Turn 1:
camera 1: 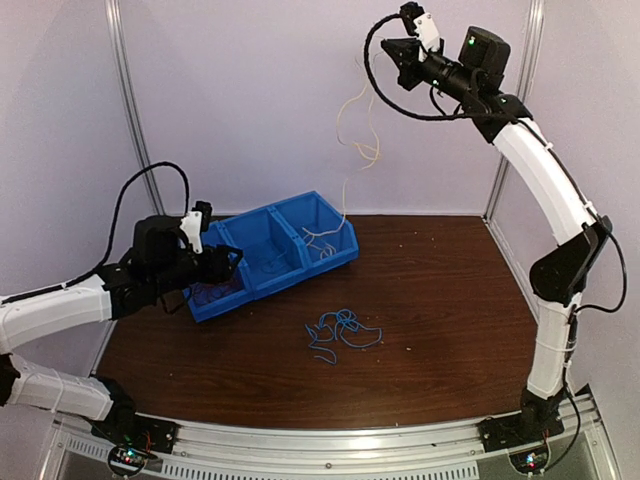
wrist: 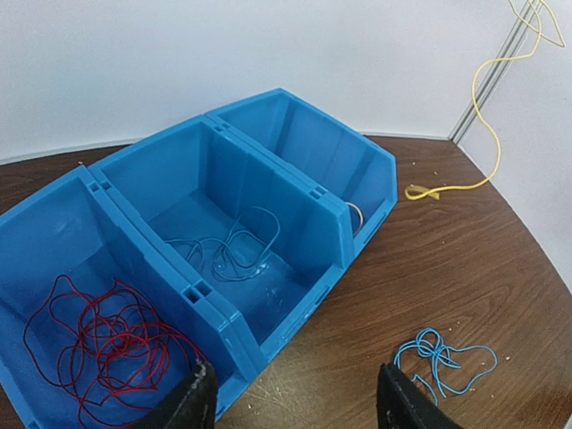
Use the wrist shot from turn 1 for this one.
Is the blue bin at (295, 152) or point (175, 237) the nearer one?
point (175, 237)
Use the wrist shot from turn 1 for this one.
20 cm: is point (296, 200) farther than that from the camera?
yes
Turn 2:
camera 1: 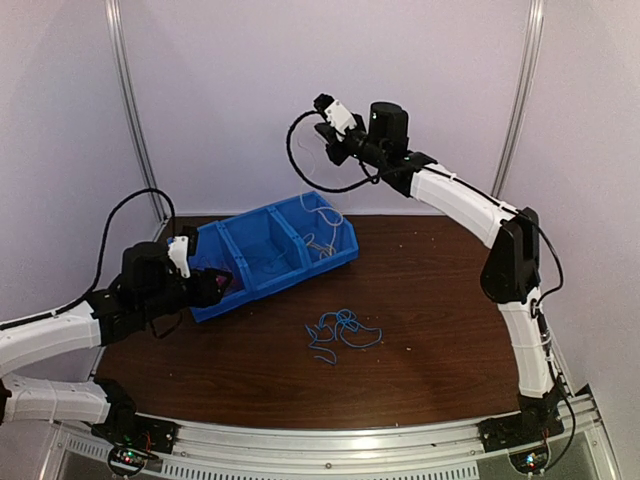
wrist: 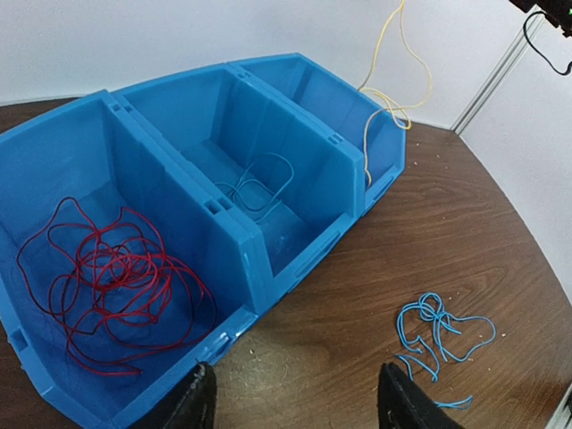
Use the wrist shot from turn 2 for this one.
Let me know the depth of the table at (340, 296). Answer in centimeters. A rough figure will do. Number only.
32
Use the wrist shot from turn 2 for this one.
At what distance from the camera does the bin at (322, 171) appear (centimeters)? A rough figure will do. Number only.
31
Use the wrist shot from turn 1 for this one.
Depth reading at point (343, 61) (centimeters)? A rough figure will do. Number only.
50
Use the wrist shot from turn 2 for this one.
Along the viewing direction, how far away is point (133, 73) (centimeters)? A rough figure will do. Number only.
42
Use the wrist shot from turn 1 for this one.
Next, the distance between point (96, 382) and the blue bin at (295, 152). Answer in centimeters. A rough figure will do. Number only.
41
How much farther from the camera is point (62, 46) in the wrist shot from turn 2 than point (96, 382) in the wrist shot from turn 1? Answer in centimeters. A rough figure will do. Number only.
10
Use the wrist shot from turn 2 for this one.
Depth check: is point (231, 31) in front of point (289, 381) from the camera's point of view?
no
